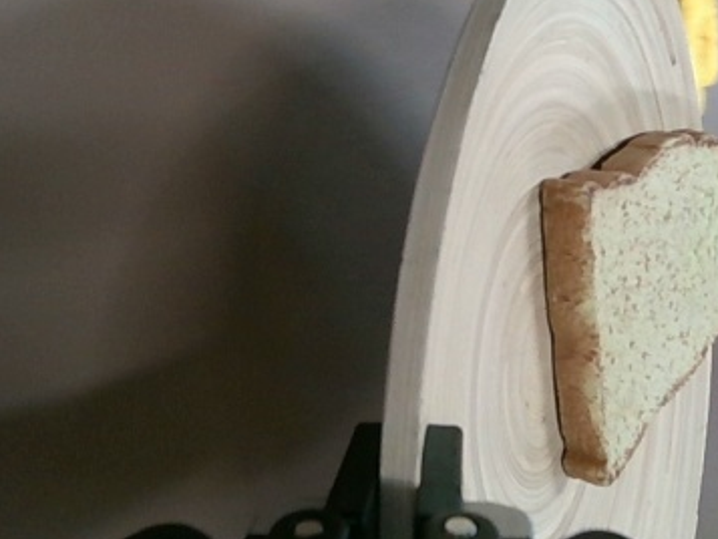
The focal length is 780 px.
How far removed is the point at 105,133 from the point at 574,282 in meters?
0.155

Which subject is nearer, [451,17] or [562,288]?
[562,288]

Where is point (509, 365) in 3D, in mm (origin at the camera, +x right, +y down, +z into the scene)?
(49, 31, 252)

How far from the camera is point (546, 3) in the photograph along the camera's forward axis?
0.216 m

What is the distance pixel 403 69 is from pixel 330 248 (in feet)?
0.310

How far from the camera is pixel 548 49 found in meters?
0.230

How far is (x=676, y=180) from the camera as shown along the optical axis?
0.291 m

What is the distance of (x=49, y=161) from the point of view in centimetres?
22.6

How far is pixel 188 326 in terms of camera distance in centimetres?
26.2

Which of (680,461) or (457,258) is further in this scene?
(680,461)

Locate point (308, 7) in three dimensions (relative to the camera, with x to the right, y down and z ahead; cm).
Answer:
(-2.0, -10.3, 30.3)

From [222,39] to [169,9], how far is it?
22 millimetres

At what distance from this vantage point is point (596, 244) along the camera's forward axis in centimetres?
25.4

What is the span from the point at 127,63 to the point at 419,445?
0.161 metres

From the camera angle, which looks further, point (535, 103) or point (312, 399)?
point (312, 399)

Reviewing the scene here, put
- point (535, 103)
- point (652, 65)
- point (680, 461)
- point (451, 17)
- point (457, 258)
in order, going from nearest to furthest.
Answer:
1. point (457, 258)
2. point (535, 103)
3. point (652, 65)
4. point (680, 461)
5. point (451, 17)

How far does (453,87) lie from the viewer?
0.530ft

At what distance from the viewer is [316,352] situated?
306 mm

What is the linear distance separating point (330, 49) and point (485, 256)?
0.127 meters

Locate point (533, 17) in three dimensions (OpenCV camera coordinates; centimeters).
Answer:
(5.0, -7.2, 21.3)

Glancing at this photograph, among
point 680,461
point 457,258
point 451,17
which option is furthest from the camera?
point 451,17

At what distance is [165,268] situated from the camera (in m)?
0.255

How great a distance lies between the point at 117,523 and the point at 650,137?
22.8cm
